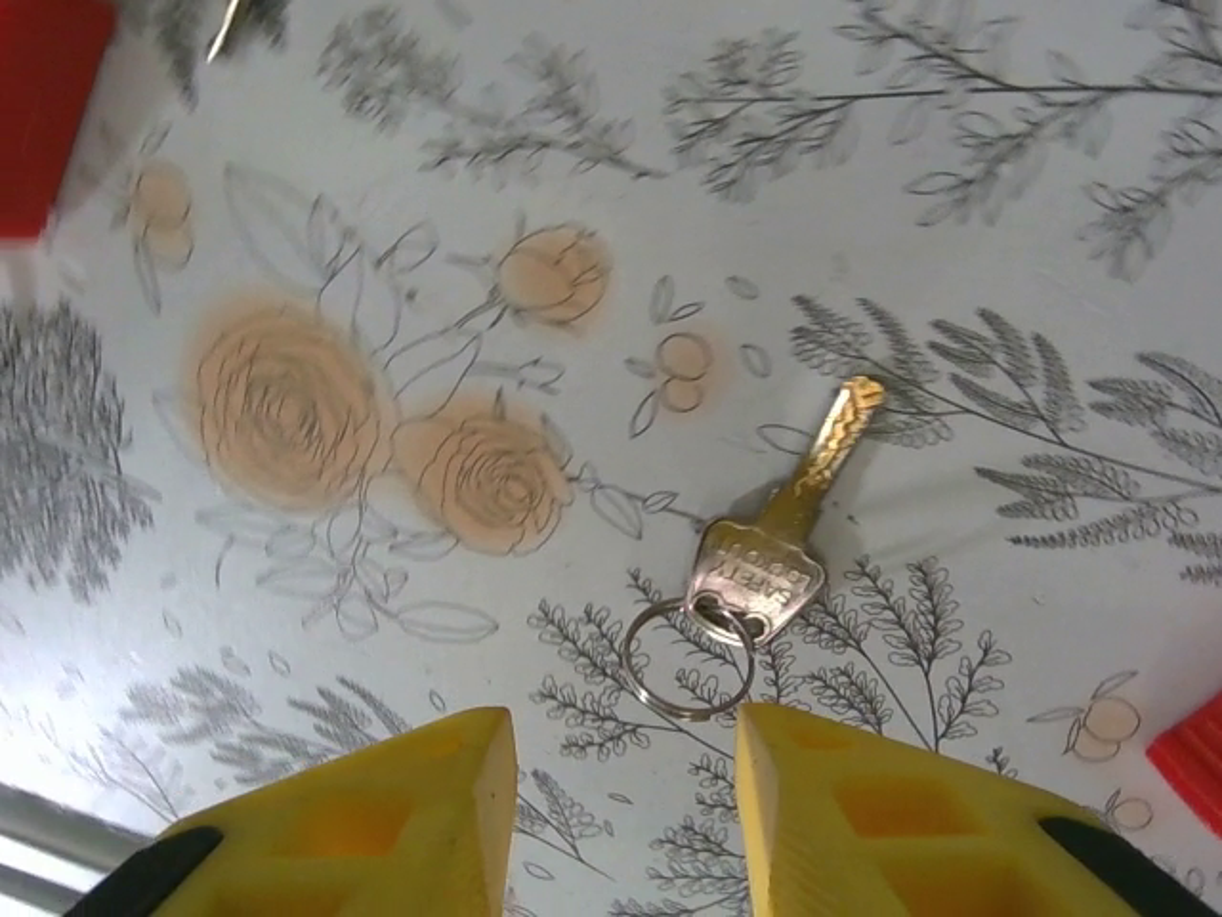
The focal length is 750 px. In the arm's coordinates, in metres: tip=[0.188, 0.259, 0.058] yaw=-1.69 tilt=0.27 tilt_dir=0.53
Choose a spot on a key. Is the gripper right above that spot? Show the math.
Key: at (793, 518)
Spot straight below the gripper: (662, 599)
Error right in the image ≈ 0.023 m
Error up in the image ≈ 0.017 m
Image right, in the arm's axes = (cos(yaw), sin(yaw)) = (cos(-1.69), sin(-1.69)) = (-0.119, -0.993)
Image up, in the arm's axes = (-sin(yaw), cos(yaw)) = (0.993, -0.119)
Move = error right × image right + error up × image up = 0.023 × (-0.119, -0.993) + 0.017 × (0.993, -0.119) = (0.014, -0.025) m
Goal = tip + move = (0.188, 0.259) + (0.014, -0.025) = (0.202, 0.234) m
Length of the move = √(0.014² + (-0.025)²) = 0.029 m
Lined up (within 0.02 m)? 0.029 ≥ 0.02, so no
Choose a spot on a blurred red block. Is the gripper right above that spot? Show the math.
Blurred red block: at (39, 98)
Spot straight below the gripper: (662, 599)
Error right in the image ≈ -0.100 m
Error up in the image ≈ 0.088 m
Image right, in the arm's axes = (cos(yaw), sin(yaw)) = (cos(-1.69), sin(-1.69)) = (-0.119, -0.993)
Image up, in the arm's axes = (-sin(yaw), cos(yaw)) = (0.993, -0.119)
Move = error right × image right + error up × image up = -0.100 × (-0.119, -0.993) + 0.088 × (0.993, -0.119) = (0.099, 0.089) m
Goal = tip + move = (0.188, 0.259) + (0.099, 0.089) = (0.287, 0.348) m
Length of the move = √(0.099² + 0.089²) = 0.133 m
Lined up (within 0.02 m)? 0.133 ≥ 0.02, so no
